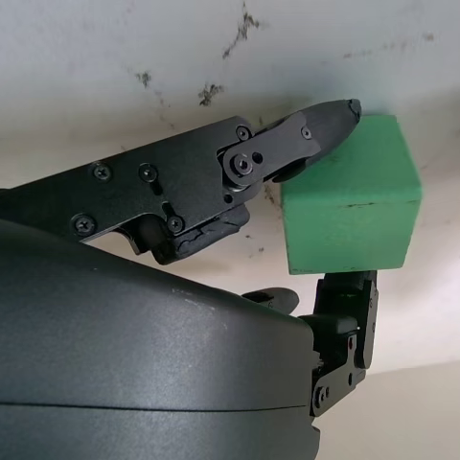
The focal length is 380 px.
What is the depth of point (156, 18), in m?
0.118
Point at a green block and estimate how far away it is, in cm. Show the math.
Location: (352, 206)
Edge pixels: (283, 198), (420, 189)
Span in the image = sqrt((420 - 283)**2 + (198 - 189)**2) = 137 px
Real span ~ 4.7 cm
Distance from the camera = focal length * real span / span in the image = 380 * 4.7 / 137 = 13.0 cm
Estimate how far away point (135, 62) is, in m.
0.130
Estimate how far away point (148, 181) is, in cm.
8.4
